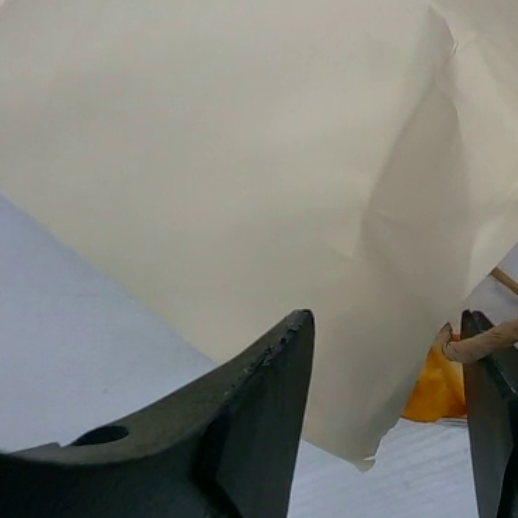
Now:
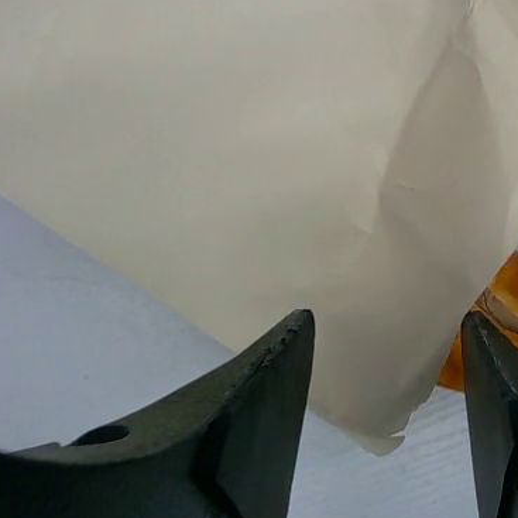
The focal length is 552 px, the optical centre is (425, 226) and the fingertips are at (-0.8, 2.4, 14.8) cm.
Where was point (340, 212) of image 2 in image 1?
[325, 236]
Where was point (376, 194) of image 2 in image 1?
[359, 220]
